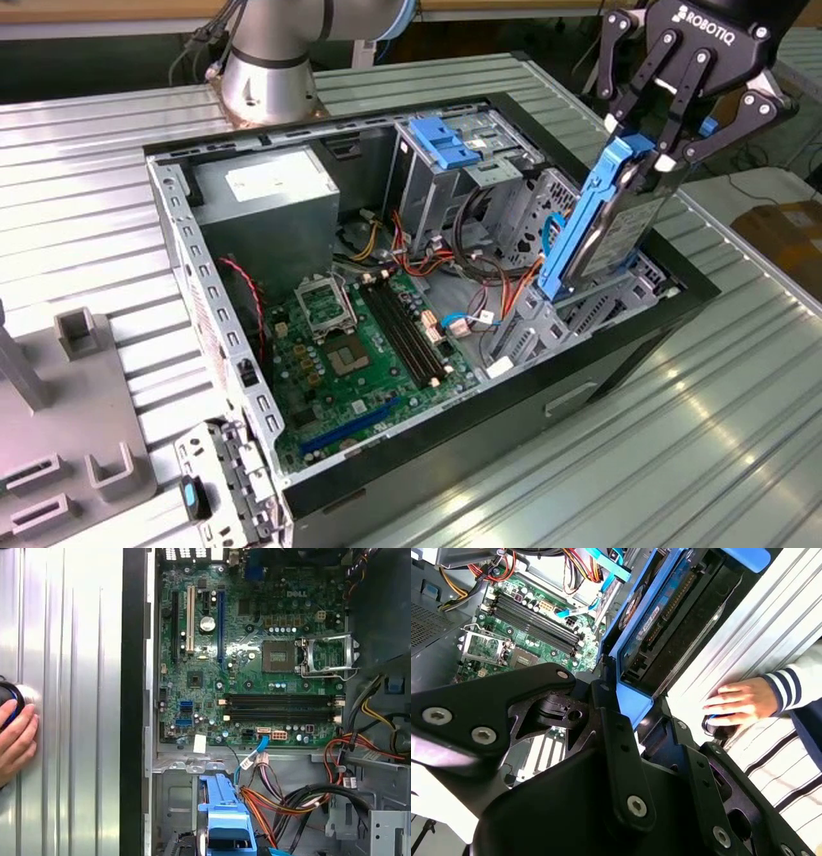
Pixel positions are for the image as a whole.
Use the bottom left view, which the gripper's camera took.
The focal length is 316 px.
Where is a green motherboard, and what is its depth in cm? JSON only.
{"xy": [263, 660], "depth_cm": 41.2}
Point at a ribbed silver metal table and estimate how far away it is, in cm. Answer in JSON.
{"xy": [64, 699], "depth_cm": 44.7}
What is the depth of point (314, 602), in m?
0.41
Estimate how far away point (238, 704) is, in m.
0.41
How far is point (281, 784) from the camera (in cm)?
42.6
